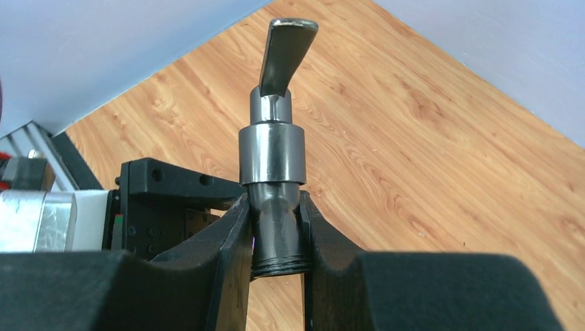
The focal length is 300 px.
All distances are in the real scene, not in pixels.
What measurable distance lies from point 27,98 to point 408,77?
72.5cm

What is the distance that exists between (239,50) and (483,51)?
49.6cm

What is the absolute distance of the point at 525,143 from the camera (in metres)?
0.552

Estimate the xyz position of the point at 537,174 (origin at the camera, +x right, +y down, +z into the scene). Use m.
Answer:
(0.445, 0.020, 0.527)

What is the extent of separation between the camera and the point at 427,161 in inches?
21.13

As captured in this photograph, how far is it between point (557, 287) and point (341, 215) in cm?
34.5

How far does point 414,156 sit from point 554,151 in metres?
0.263

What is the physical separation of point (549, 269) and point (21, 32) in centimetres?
90.1

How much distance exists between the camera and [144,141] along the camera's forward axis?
550mm

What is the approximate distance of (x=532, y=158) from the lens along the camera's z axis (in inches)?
21.22

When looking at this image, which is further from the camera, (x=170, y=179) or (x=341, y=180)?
(x=341, y=180)

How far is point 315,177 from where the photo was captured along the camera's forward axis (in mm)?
524

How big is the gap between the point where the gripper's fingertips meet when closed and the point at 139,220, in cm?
8.4

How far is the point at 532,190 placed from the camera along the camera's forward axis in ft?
1.689

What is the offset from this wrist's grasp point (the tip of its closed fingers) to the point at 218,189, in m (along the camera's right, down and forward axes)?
(-0.042, -0.002, 0.050)

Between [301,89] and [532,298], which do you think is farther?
[301,89]

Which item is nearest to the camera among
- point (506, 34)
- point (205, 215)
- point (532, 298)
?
point (532, 298)

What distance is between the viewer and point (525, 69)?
54.1cm

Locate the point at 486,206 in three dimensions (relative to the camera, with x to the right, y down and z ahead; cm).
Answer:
(33.7, 7.3, 50.4)

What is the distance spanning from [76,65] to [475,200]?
757 mm

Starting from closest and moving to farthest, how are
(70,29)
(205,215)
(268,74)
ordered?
(268,74), (205,215), (70,29)

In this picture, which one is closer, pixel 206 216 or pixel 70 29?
pixel 206 216

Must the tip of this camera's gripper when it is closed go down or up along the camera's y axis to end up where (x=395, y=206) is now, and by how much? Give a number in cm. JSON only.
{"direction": "down", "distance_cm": 5.3}

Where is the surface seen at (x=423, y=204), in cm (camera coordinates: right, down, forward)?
(22.8, 6.9, 50.5)

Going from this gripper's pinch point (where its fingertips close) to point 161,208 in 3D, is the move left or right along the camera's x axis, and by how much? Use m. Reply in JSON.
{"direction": "left", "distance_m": 0.075}

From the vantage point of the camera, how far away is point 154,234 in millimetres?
176

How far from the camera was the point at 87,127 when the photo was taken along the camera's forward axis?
1.846 ft
